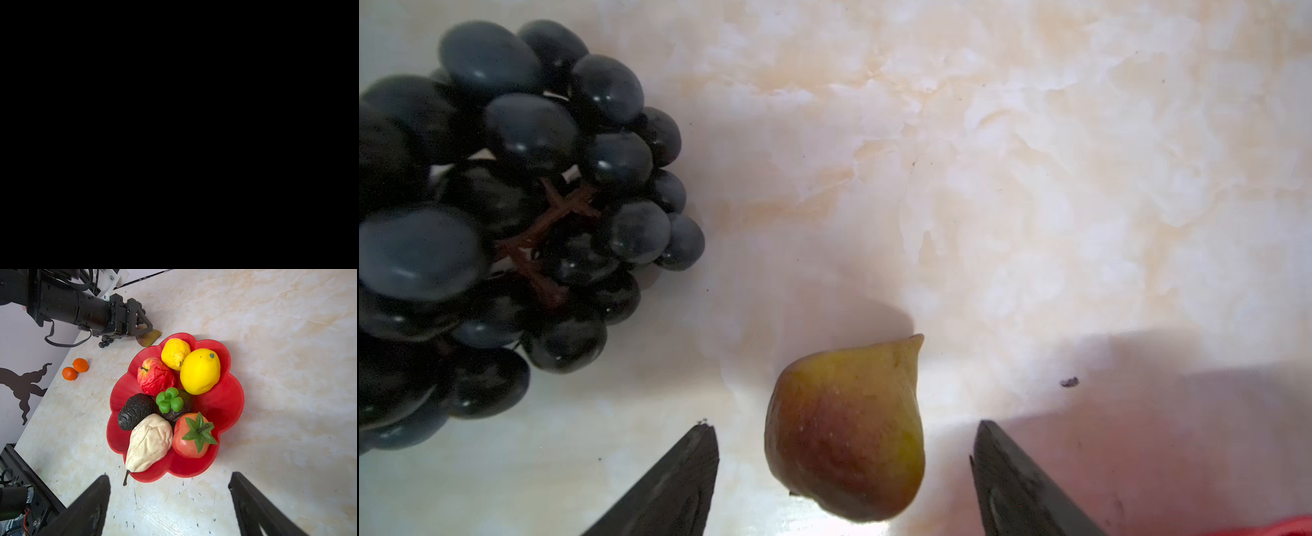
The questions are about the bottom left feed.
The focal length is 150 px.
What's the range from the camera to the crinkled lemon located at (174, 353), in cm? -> 26.7 centimetres
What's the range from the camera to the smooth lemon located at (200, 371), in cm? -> 22.0 centimetres
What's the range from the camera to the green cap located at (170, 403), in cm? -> 24.1 centimetres
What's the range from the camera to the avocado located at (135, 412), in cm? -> 25.8 centimetres
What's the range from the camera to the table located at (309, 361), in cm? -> 24.0 centimetres
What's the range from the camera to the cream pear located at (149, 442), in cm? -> 22.3 centimetres
